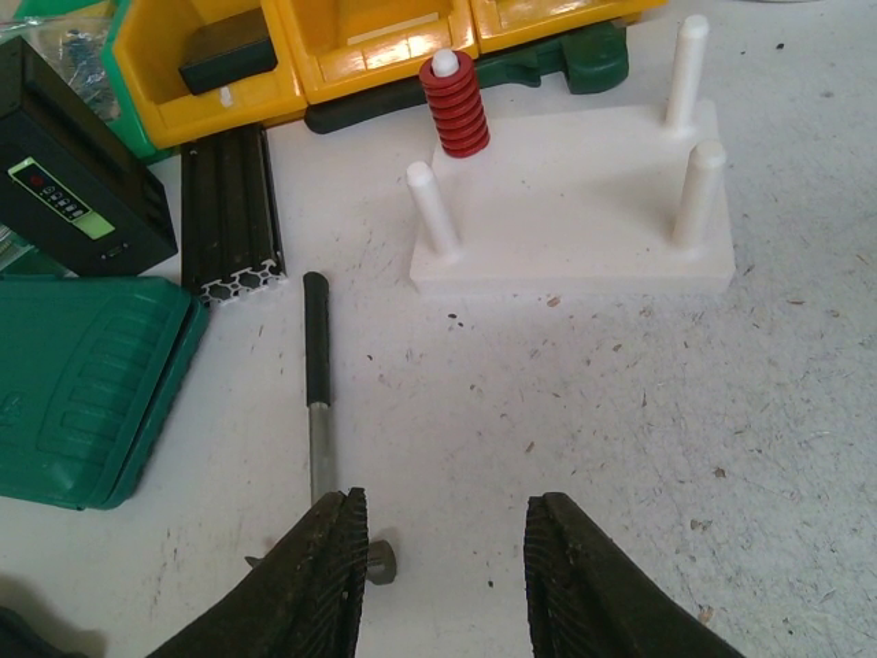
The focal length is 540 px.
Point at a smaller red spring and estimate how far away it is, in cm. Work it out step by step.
Position in the image: (455, 95)
Opposite edges: (432, 111), (482, 100)
Size in pixels = √((482 − 432)² + (111 − 100)²) = 51 px
Actual size ≈ 2.8 cm
Depth = focal length × actual size / size in pixels = 540 × 2.8 / 51 = 29.6 cm
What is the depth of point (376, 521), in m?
0.242
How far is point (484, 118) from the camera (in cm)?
30.4
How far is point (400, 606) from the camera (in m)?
0.223
